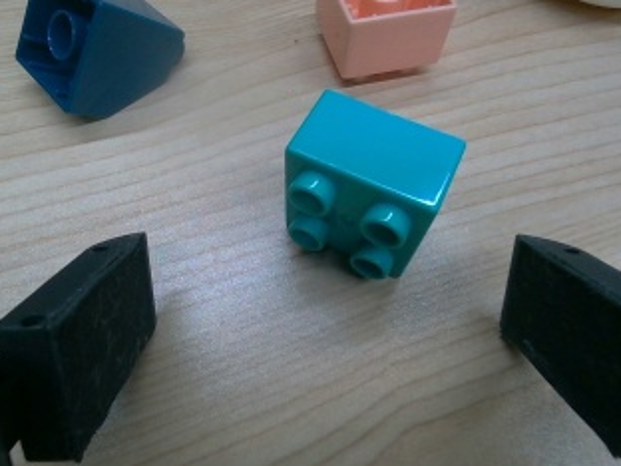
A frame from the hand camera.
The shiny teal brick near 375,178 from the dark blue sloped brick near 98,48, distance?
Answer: 84 millimetres
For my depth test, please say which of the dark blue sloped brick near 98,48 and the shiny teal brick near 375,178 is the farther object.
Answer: the dark blue sloped brick
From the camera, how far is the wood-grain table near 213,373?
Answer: 95 millimetres
